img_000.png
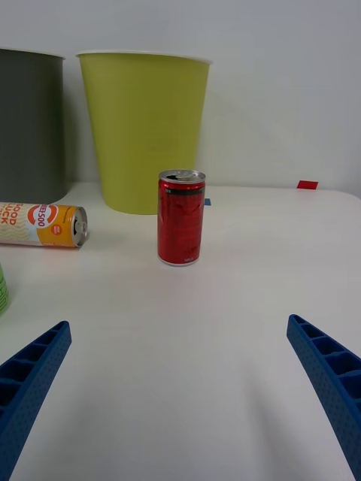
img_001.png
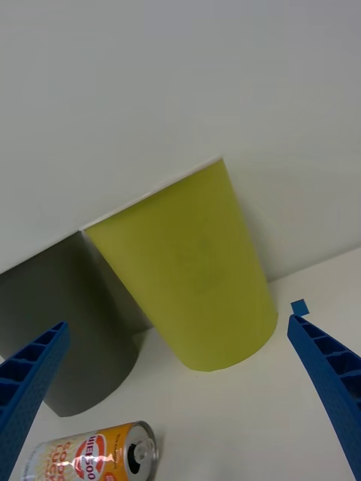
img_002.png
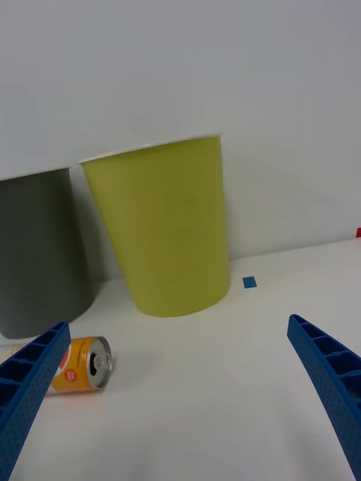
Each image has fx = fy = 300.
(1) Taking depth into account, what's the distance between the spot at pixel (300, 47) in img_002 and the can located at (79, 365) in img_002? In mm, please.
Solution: Straight line: 532 millimetres.
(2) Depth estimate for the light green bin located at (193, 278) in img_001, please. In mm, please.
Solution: The camera is 326 millimetres from the light green bin located at (193, 278) in img_001.
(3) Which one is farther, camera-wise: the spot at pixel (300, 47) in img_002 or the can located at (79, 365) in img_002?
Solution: The spot at pixel (300, 47) in img_002 lies farther out.
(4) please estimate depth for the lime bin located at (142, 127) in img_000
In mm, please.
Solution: Maybe 422 millimetres.
